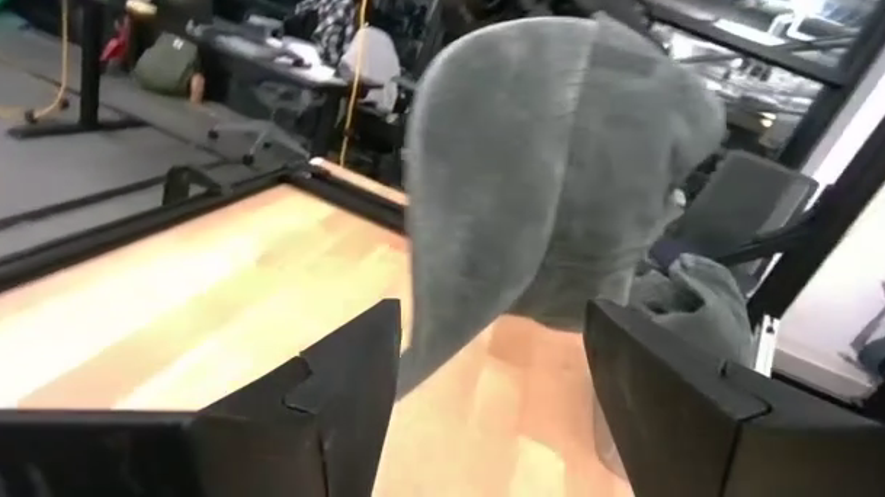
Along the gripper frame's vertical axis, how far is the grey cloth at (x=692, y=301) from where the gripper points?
Move 14.2 cm down.
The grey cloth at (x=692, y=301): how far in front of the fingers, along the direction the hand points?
Still 28.5 cm.
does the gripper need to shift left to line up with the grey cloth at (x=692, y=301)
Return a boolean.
false
